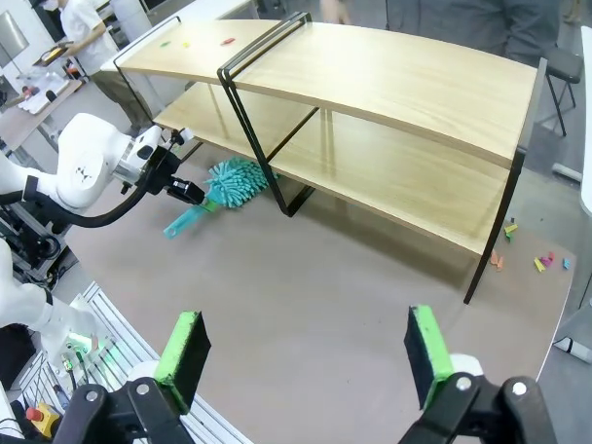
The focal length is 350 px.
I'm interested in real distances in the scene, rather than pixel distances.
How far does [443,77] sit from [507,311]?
15.79 inches

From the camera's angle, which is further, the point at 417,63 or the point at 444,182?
the point at 444,182

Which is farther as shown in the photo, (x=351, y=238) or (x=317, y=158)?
(x=351, y=238)

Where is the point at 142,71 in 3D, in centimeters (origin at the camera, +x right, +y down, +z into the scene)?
(-31.7, -31.3, 63.7)

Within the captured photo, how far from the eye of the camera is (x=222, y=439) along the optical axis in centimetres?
56.3

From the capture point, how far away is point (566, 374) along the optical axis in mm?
1006

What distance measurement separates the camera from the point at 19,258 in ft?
5.838

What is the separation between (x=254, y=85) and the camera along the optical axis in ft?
1.518

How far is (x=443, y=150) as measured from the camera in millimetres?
551

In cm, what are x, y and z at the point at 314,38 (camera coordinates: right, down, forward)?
(3.0, -29.2, 50.8)

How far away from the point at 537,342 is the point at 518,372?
2.54 inches

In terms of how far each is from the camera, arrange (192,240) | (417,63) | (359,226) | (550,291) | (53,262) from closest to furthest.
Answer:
(417,63), (550,291), (359,226), (192,240), (53,262)

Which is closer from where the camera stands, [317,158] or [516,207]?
[317,158]

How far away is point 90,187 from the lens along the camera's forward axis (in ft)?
1.785

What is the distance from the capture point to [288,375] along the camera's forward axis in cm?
55.6

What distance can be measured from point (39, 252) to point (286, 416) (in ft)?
7.233

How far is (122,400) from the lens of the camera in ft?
0.284

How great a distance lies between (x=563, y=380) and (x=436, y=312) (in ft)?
3.417

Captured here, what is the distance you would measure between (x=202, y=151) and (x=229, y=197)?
27.3 cm

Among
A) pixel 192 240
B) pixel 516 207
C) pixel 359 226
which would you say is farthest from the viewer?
pixel 516 207

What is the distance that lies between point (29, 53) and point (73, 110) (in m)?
2.294

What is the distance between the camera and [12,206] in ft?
5.412

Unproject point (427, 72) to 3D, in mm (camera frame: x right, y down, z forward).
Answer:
(165, -187, 392)
